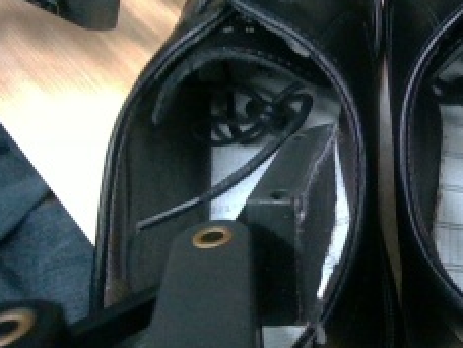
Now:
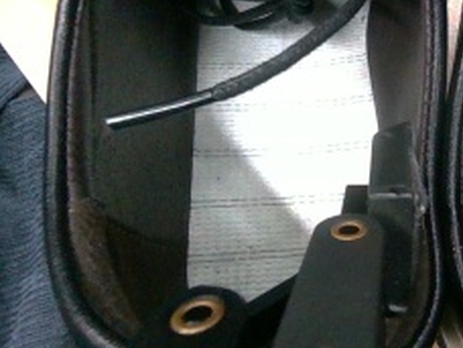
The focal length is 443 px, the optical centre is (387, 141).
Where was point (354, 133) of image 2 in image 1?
hidden
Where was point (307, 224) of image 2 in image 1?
hidden
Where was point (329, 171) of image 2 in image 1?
hidden
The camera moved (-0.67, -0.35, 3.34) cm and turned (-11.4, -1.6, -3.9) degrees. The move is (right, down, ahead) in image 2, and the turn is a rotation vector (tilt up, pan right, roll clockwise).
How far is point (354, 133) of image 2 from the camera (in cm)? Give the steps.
In image 1: hidden, so can't triangulate
Depth ≈ 17.6 cm
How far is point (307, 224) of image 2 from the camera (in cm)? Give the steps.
In image 1: hidden, so can't triangulate
Depth ≈ 17.1 cm
